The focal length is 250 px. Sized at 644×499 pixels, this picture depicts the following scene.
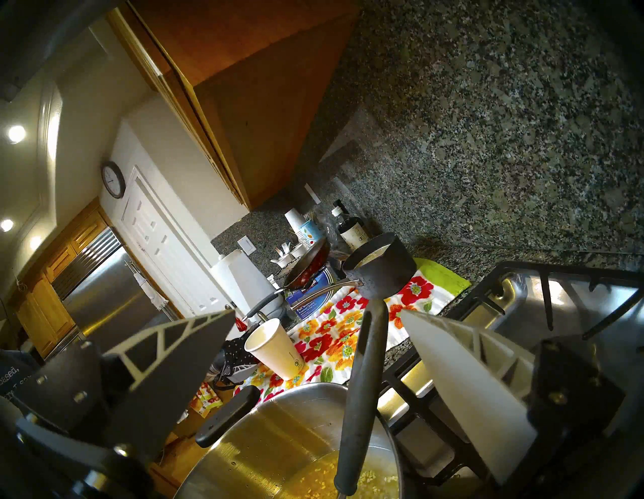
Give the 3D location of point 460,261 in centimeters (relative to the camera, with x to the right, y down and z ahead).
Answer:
(28.1, 2.8, 46.1)

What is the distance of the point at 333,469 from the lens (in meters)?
0.199

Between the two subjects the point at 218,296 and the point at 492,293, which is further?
the point at 218,296

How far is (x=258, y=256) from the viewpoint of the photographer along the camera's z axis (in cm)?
156.2

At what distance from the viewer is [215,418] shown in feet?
0.778

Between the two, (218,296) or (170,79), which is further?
(218,296)

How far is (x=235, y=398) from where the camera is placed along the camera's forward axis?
253mm

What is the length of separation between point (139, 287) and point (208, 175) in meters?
1.318

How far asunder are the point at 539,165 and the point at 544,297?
0.162 meters

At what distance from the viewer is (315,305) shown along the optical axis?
2.229 ft

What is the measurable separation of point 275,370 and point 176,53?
53.3cm

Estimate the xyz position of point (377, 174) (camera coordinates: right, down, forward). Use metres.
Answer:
(0.150, -0.183, 0.605)

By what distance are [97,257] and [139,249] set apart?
46.4 centimetres

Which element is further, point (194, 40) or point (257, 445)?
point (194, 40)

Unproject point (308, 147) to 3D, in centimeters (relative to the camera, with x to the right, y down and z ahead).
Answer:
(-3.2, -36.2, 86.8)

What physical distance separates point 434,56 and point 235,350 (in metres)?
0.713

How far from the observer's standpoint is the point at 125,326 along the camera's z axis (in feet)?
6.567

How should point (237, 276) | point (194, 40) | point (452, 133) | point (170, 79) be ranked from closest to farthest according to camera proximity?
1. point (194, 40)
2. point (170, 79)
3. point (452, 133)
4. point (237, 276)

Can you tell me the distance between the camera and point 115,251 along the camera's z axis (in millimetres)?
1984

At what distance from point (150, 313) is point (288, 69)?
239.4 centimetres

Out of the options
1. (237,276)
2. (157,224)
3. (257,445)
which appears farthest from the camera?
(157,224)

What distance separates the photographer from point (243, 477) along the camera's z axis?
0.627 feet

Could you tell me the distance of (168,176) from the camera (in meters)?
1.467
